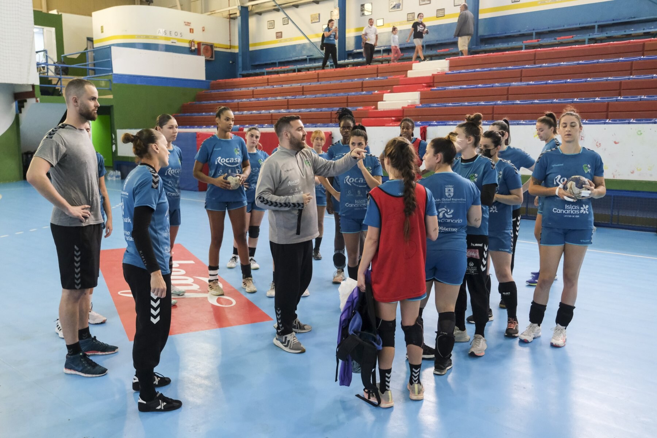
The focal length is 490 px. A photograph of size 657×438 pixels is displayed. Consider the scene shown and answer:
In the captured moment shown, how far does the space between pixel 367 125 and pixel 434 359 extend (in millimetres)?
10028

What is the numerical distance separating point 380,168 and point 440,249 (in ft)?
6.06

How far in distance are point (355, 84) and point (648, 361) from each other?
44.8 feet

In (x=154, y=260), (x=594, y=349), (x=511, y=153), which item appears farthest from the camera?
(x=511, y=153)

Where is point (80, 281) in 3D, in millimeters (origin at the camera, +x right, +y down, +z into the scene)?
(-1729, 436, 3439)

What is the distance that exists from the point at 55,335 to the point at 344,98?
12.6 meters

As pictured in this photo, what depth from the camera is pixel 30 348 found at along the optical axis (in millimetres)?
3939

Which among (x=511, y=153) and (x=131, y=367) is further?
(x=511, y=153)

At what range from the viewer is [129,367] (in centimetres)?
364

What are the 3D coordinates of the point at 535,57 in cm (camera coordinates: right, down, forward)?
(520, -406, 1240)

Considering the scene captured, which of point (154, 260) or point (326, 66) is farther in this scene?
point (326, 66)

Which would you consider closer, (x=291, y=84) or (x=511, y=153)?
(x=511, y=153)

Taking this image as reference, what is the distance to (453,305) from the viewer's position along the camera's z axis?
3.37 meters

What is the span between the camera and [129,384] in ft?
11.2

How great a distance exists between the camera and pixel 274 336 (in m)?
4.25

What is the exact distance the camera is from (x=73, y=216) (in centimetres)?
333

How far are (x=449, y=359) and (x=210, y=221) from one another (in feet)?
9.37

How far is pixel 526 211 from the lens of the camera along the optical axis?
388 inches

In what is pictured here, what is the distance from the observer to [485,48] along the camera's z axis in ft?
51.1

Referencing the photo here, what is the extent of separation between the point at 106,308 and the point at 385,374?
3.11m

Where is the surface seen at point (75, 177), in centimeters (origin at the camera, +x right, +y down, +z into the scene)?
(-175, -29, 341)

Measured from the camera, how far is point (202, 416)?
3000mm

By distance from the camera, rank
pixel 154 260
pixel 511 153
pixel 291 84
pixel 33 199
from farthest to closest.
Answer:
pixel 291 84, pixel 33 199, pixel 511 153, pixel 154 260
